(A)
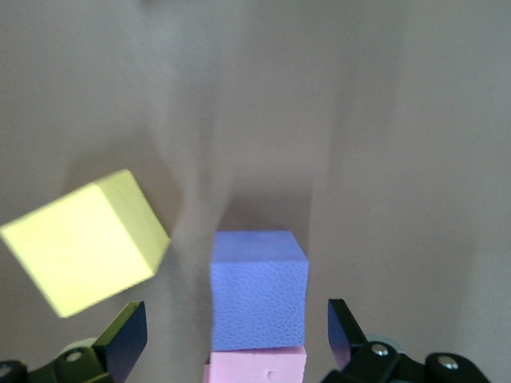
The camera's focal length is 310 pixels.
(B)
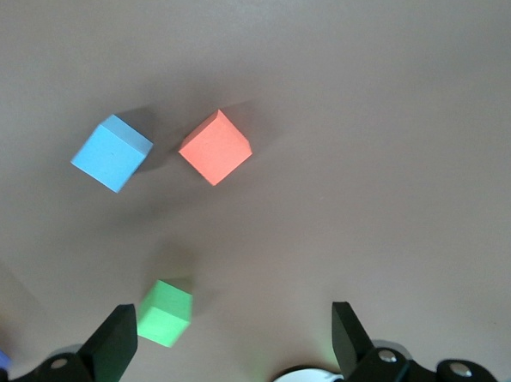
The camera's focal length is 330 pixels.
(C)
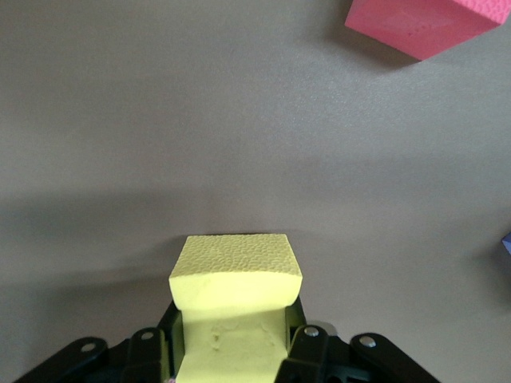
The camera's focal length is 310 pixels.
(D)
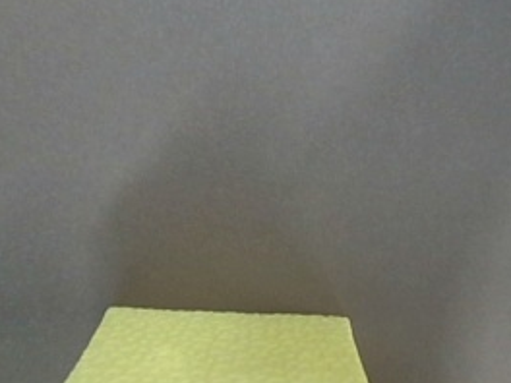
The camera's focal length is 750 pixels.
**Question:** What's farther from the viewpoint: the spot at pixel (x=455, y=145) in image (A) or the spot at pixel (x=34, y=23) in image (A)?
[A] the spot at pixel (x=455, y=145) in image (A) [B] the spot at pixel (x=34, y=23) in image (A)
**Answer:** [A] the spot at pixel (x=455, y=145) in image (A)

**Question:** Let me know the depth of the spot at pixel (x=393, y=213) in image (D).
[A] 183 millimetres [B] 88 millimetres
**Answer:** [A] 183 millimetres

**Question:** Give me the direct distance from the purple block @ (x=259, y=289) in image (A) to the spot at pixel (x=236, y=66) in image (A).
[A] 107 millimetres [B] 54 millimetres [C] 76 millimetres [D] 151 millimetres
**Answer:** [D] 151 millimetres

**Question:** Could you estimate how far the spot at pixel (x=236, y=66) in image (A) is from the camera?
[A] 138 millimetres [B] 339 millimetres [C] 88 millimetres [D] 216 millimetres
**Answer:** [D] 216 millimetres

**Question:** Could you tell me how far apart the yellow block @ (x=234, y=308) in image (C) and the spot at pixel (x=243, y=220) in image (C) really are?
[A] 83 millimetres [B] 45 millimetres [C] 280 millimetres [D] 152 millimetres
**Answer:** [A] 83 millimetres

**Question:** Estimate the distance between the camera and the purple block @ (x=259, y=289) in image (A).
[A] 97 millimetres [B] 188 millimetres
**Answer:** [B] 188 millimetres

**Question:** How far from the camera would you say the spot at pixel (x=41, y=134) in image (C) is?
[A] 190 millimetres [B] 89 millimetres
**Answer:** [A] 190 millimetres

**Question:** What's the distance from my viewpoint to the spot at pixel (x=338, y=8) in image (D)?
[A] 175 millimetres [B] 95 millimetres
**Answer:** [A] 175 millimetres

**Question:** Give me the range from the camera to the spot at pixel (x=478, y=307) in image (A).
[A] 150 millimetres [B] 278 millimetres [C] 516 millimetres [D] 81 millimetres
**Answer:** [B] 278 millimetres

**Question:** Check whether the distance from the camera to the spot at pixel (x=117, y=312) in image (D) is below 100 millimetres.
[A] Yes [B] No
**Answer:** [B] No

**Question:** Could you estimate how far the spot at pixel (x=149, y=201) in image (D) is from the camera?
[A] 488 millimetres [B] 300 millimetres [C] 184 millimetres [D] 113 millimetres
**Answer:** [C] 184 millimetres

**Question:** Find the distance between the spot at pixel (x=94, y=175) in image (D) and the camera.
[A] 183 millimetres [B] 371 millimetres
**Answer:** [A] 183 millimetres

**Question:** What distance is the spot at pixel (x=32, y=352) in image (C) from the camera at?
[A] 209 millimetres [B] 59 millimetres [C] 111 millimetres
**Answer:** [A] 209 millimetres

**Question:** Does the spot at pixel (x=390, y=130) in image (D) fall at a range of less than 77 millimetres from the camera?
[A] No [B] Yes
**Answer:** [A] No

